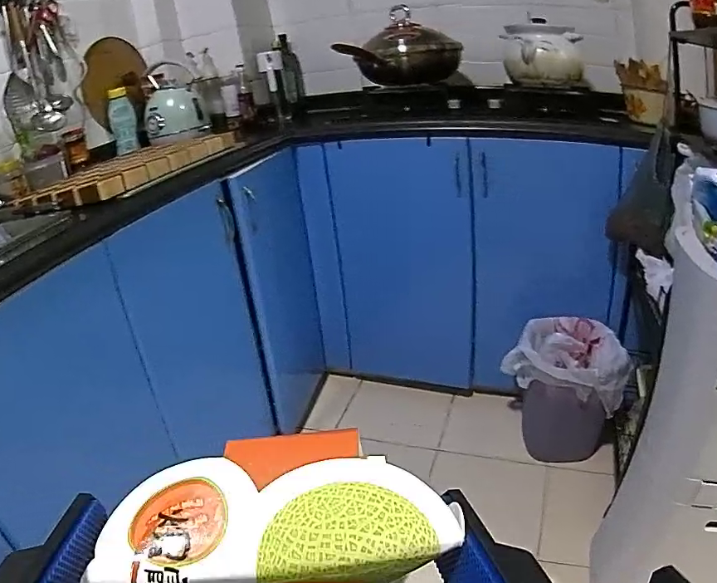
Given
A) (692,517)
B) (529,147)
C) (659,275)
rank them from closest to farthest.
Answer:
(692,517), (659,275), (529,147)

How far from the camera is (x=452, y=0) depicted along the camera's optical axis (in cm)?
147.6

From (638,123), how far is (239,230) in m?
1.043

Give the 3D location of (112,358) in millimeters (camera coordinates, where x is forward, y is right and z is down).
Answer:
(721, -377, 96)

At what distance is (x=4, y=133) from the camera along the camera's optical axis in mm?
974

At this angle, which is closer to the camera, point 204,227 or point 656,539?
point 656,539

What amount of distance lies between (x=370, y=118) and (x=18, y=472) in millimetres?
1124

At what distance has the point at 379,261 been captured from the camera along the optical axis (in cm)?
137.9

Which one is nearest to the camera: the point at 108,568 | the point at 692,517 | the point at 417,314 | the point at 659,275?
the point at 108,568

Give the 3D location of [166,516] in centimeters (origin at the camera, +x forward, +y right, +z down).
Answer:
(8.9, -3.7, 4.4)

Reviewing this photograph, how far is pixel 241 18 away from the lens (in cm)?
146.7

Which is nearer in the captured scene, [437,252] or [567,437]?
[567,437]

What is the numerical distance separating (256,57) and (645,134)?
114.5cm

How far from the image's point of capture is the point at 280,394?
1.275 m

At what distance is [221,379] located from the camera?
1031 millimetres

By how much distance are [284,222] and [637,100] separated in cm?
99.4

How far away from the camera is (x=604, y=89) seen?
1.447 m

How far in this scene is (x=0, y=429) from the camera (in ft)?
1.688

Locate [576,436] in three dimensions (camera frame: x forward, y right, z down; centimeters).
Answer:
(114.7, 54.6, 32.8)

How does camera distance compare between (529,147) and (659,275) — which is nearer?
(659,275)

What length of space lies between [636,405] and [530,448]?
307mm

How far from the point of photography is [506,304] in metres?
1.311

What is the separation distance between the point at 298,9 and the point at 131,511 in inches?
73.08
